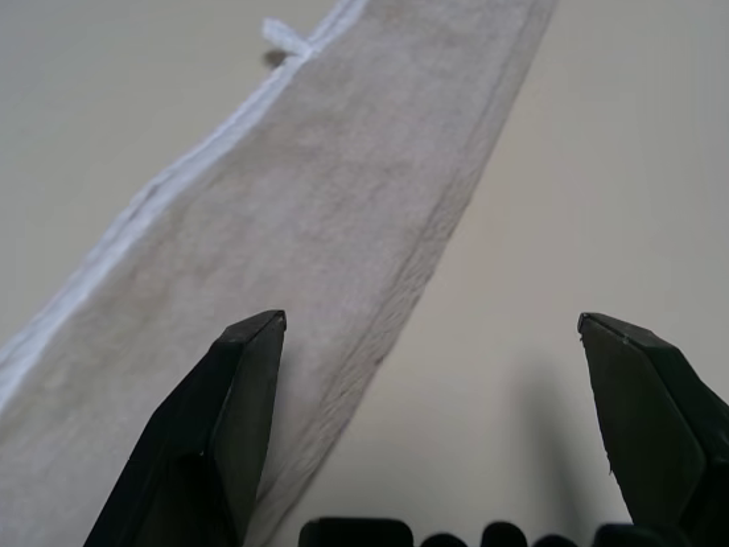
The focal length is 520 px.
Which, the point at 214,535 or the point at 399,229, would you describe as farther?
the point at 399,229

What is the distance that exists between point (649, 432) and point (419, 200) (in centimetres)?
13.0

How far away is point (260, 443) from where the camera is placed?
0.336ft

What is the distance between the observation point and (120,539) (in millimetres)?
62

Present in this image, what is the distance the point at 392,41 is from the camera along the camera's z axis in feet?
0.806

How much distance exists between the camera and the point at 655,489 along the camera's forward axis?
8.4 centimetres

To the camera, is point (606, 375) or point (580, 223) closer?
point (606, 375)

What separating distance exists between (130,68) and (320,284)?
0.644 ft

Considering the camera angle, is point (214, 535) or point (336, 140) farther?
point (336, 140)

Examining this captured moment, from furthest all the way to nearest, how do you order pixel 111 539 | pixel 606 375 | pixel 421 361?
1. pixel 421 361
2. pixel 606 375
3. pixel 111 539

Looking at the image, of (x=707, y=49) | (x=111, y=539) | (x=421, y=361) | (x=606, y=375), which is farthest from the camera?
(x=707, y=49)

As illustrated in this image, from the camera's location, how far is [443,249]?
0.195m

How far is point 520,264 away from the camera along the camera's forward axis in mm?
187

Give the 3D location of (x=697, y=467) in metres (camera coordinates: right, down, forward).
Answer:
(0.048, 0.028, 0.073)

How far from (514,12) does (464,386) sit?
20.2 cm

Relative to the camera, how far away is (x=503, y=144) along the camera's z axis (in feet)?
0.726

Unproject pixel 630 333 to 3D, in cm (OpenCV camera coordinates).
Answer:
(5.4, 1.2, 10.3)

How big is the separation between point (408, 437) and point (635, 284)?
0.306 feet

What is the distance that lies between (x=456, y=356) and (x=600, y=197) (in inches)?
3.48

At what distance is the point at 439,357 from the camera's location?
17.0 centimetres

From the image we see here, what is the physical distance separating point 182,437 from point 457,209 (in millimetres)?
149

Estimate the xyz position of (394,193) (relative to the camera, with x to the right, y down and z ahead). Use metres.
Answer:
(0.012, -0.031, 0.203)

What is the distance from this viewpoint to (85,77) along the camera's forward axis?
294mm
